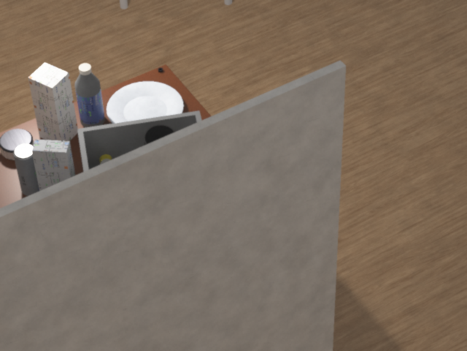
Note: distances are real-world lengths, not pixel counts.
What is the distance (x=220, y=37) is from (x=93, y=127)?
1501 mm

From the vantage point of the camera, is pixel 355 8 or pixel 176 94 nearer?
pixel 176 94

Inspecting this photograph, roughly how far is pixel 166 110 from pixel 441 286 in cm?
100.7

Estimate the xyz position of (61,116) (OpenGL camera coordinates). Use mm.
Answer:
(-425, 145, -3152)

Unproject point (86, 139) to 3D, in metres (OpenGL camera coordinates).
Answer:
(-0.357, 0.088, -3.098)

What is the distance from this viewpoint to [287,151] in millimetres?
2606

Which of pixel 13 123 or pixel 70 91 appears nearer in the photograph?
pixel 70 91

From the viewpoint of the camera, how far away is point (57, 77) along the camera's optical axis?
3093 mm

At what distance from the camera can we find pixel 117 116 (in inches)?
128.74

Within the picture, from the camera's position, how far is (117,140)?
3.119 meters

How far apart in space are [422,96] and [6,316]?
7.129 ft

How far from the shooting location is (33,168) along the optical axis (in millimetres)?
3033

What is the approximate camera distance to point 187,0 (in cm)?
466.3

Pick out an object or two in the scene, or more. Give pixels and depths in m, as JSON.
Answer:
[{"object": "can", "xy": [26, 169], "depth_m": 3.026}]

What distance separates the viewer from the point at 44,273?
7.996 feet

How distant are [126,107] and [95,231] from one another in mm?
909

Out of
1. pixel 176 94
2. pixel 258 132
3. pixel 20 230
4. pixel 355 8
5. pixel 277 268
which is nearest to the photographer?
pixel 20 230

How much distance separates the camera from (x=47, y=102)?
122.71 inches
